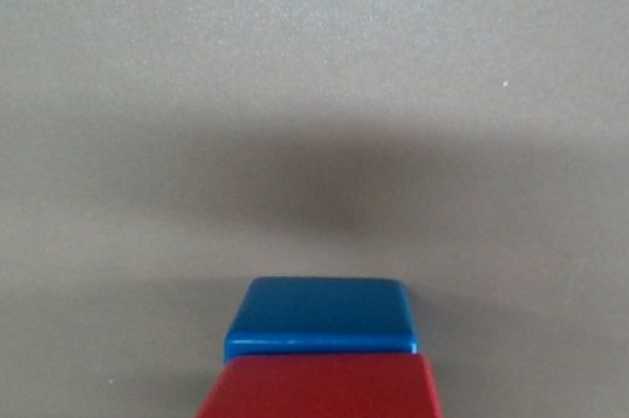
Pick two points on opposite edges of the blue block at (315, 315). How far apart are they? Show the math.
Physical size ≈ 4.8 cm
Opposite edges: (233, 320), (410, 311)
Apparent size = √((410 - 233)² + (320 - 311)²) = 177 px
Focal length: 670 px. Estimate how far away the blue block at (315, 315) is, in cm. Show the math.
Distance from the camera = focal length · physical size / apparent size = 670 · 4.8 / 177 = 18.2 cm
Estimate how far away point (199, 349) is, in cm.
22.0
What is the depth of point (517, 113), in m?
0.203
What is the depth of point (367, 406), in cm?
13.4
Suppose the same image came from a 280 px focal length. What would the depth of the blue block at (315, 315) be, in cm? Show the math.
Distance from the camera = focal length · physical size / apparent size = 280 · 4.8 / 177 = 7.6 cm
